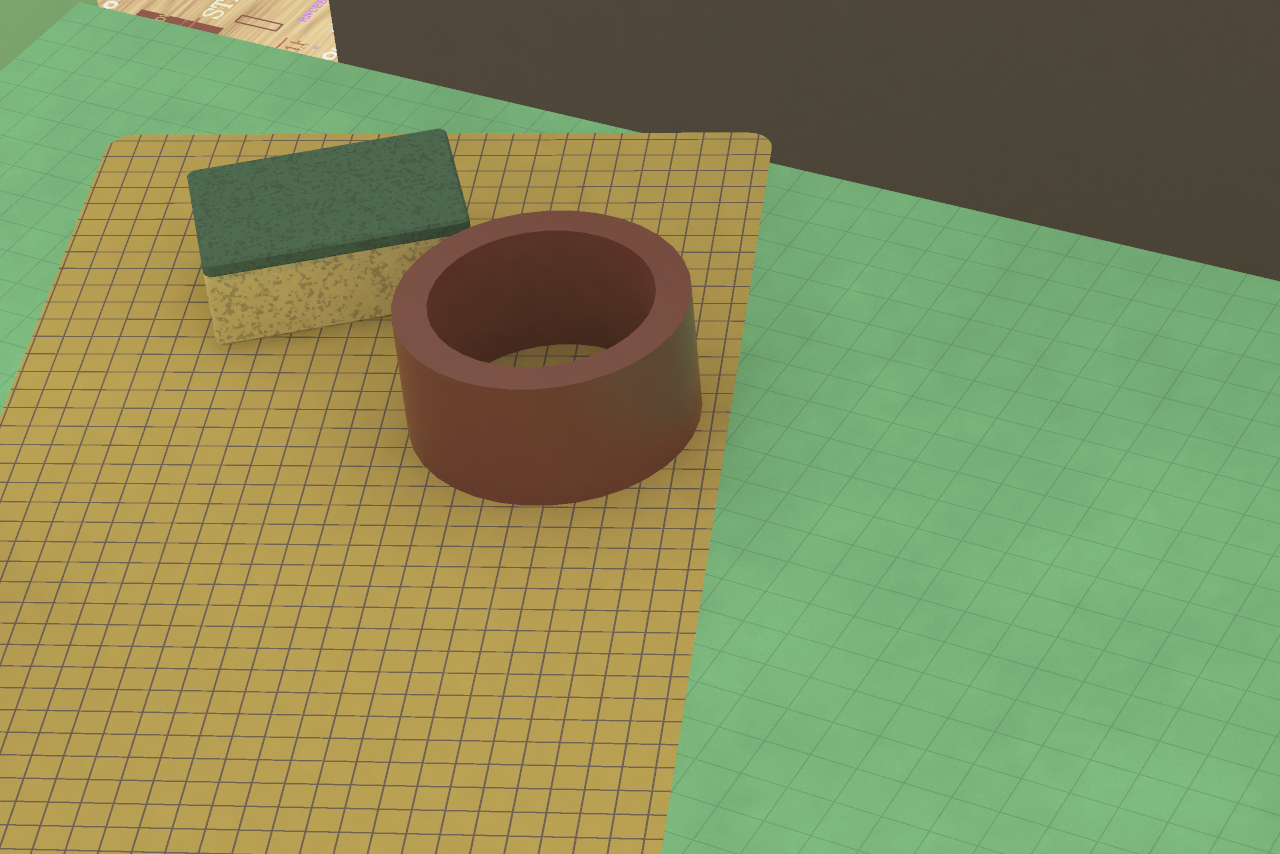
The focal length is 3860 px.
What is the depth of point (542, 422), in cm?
124.0
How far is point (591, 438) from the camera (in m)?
1.247
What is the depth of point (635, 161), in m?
1.415
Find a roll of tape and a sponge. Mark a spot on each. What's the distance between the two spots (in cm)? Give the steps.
Roll of tape: pixel (552, 409), depth ≈ 123.7 cm
Sponge: pixel (321, 231), depth ≈ 133.3 cm
Difference in the image plane ≈ 10.3 cm
Depth difference = 133.3 - 123.7 = 9.6 cm
Distance = sqrt(difference in the image plane^2 + depth difference^2) = sqrt(10.3^2 + 9.6^2) = 14.1 cm
